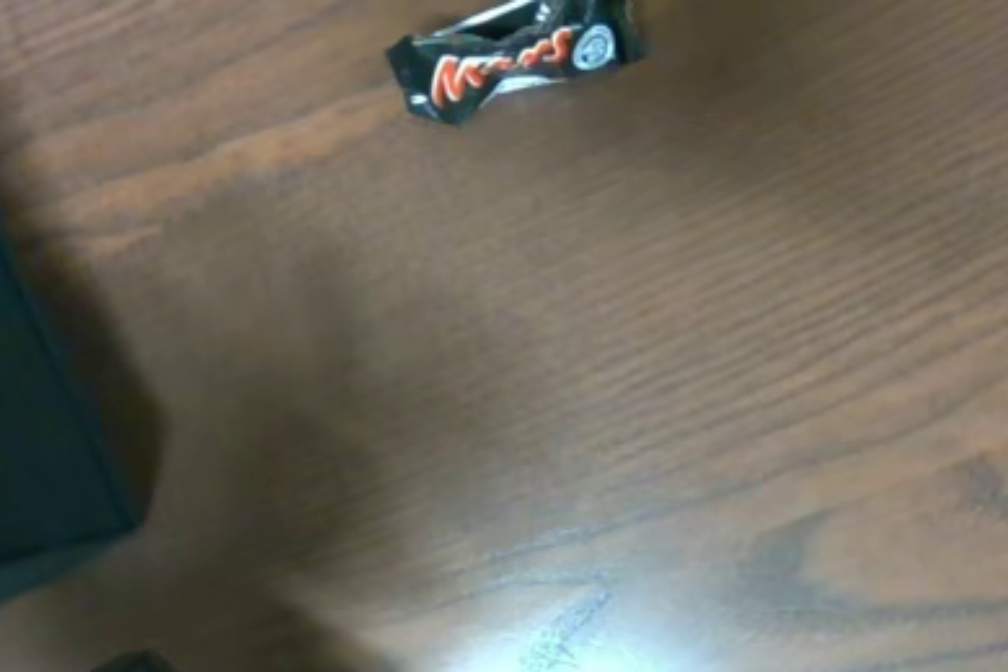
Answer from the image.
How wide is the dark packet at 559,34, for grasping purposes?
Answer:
2.8 cm
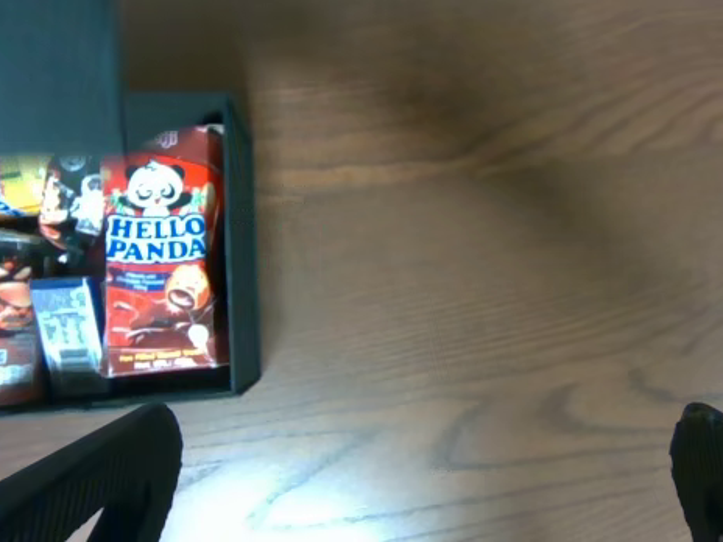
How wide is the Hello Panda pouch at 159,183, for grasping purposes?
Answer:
5.9 cm
